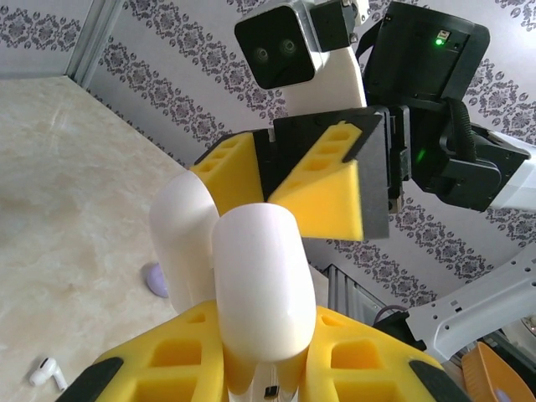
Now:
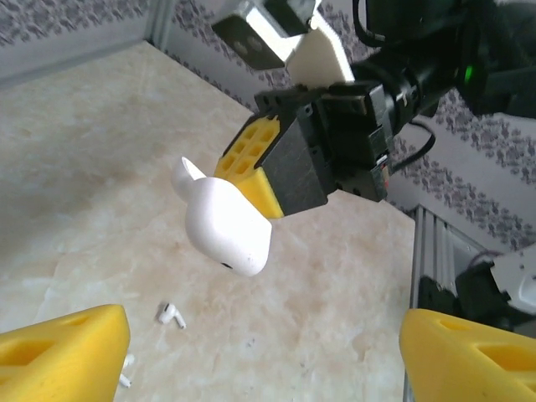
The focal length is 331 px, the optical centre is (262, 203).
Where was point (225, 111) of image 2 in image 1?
[146, 155]
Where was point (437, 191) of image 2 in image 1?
[347, 251]
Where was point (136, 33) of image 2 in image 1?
[56, 67]
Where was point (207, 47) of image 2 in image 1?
[133, 93]
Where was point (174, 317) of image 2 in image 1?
[52, 377]
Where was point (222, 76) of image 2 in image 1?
[146, 123]
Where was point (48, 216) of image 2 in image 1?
out of view
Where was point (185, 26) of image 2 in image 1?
[113, 70]
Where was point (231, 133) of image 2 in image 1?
[150, 176]
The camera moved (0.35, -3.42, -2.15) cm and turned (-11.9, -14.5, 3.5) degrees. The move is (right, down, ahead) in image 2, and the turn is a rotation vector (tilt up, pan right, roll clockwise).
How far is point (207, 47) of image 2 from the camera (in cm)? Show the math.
Same point in image 1: (133, 93)
Lens distortion: small
Without the rotation = (133, 93) rotated by (11.9, 14.5, -3.5) degrees = (207, 27)
Parallax in y = 27 - 47 = -20 px
Pixels from centre = 27 - 203 = -176 px
Depth = (focal length · move down - pixels from centre · move ahead) / parallax = (331 · (-3.42) - (-176) · (-2.15)) / (-20) = (-1132.02 - 378.4) / (-20) = -1510.42 / (-20) = 75.5 cm
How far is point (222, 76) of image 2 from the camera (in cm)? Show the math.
Same point in image 1: (146, 123)
Lens distortion: small
Without the rotation = (146, 123) rotated by (11.9, 14.5, -3.5) degrees = (223, 57)
Parallax in y = 57 - 76 = -19 px
Pixels from centre = 57 - 203 = -146 px
Depth = (focal length · move down - pixels from centre · move ahead) / parallax = (331 · (-3.42) - (-146) · (-2.15)) / (-19) = (-1132.02 - 313.9) / (-19) = -1445.92 / (-19) = 76.1 cm
